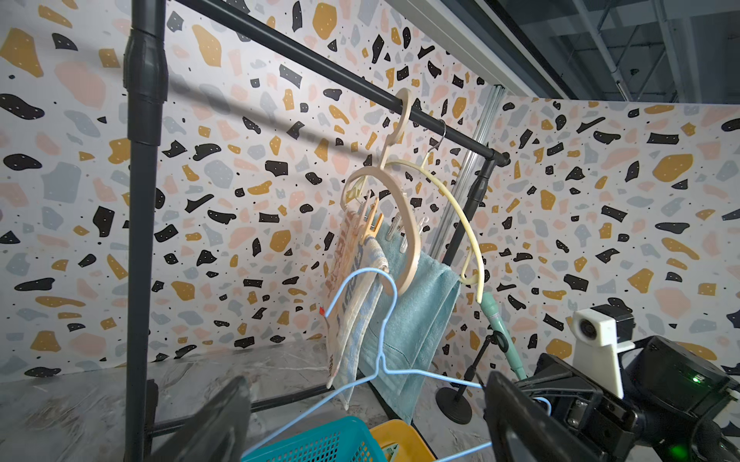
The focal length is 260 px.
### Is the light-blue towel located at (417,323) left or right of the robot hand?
Right

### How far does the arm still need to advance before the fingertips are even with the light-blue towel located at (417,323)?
11.2in

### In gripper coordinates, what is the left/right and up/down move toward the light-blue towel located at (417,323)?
Right: 3.6in, down: 9.5in

